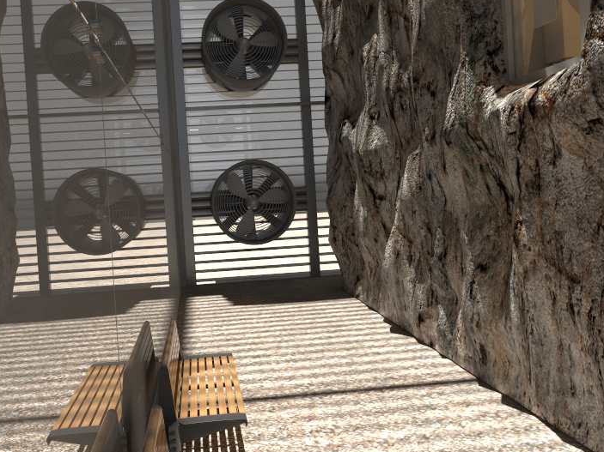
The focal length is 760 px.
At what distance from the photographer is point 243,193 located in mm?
14740

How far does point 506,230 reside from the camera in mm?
6485

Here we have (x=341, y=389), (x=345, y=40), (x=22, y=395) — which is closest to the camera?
(x=22, y=395)

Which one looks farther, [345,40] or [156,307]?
[345,40]

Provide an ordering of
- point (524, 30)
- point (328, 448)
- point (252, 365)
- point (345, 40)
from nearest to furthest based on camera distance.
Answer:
point (328, 448) → point (524, 30) → point (252, 365) → point (345, 40)

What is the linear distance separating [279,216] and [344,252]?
10.5 feet

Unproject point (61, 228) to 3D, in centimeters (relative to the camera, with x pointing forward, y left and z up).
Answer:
(210, 67, -1)

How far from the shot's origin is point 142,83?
6088mm

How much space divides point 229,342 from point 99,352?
22.2ft

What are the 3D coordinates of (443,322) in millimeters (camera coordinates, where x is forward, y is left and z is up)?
(8015, -1477, -1003)

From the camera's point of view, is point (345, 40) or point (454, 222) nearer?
point (454, 222)

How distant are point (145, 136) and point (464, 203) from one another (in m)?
3.12

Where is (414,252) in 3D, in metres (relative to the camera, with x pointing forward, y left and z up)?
(8.98, -1.32, -0.31)

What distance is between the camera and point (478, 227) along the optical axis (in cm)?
688

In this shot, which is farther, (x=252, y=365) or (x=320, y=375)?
(x=252, y=365)

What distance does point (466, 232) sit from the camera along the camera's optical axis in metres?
7.14

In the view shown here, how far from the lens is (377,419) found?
602 cm

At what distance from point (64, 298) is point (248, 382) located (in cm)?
549

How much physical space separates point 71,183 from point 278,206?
12.3m

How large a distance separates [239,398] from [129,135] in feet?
6.38

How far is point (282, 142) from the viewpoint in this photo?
15759 mm

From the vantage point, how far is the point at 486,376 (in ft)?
22.6

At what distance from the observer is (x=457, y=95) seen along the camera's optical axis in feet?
21.9
